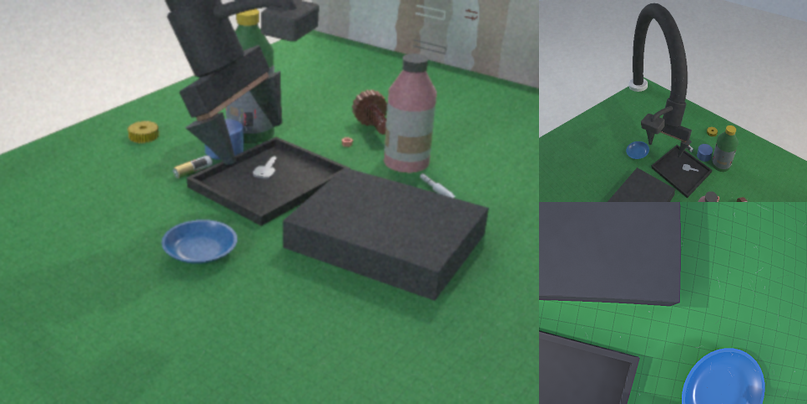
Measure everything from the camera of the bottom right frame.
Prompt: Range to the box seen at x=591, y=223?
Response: Looks like 18 cm.

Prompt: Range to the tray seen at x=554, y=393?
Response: Looks like 20 cm.

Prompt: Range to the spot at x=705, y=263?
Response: Looks like 24 cm.

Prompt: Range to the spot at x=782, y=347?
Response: Looks like 25 cm.

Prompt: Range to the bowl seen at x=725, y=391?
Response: Looks like 23 cm.

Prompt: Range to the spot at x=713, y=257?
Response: Looks like 24 cm.

